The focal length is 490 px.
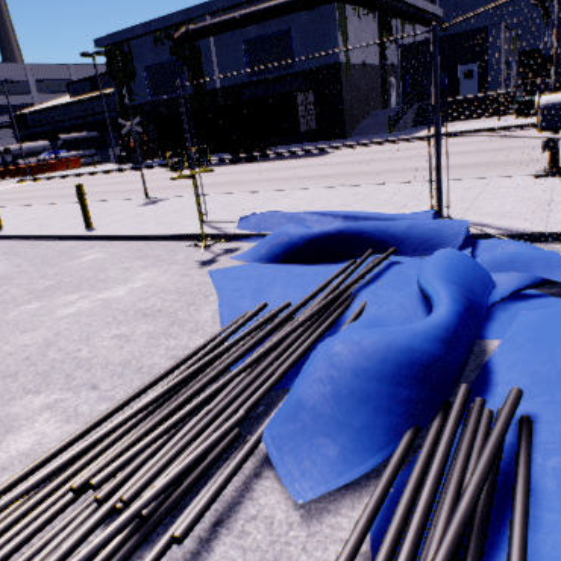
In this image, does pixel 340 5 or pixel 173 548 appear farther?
pixel 340 5

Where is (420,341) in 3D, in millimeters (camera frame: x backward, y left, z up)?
(-3592, -992, -437)

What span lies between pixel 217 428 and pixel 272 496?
670mm

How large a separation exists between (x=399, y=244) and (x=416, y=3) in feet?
154

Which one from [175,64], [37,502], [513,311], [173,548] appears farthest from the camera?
[175,64]

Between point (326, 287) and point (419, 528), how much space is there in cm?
391

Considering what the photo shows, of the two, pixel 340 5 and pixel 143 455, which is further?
pixel 340 5

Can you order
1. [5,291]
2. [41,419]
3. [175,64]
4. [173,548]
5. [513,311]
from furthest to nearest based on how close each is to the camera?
[175,64]
[5,291]
[513,311]
[41,419]
[173,548]

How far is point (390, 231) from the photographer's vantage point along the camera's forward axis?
712cm

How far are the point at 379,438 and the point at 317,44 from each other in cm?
3410

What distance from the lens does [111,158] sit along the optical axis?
57.5 metres

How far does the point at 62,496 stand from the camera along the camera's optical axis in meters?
3.14

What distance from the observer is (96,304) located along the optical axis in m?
7.01

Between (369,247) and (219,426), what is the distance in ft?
14.0

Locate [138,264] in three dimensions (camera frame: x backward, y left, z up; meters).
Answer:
(-8.89, 2.68, 0.31)

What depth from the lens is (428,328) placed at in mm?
3693

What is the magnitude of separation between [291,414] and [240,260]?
4986 millimetres

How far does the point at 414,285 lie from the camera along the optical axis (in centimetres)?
563

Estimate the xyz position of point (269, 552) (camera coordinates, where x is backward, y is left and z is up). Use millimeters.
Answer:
(-2656, 73, -1474)

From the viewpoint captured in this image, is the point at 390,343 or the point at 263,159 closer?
the point at 390,343

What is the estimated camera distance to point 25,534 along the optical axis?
283cm

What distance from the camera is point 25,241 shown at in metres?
12.8

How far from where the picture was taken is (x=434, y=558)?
2.19m
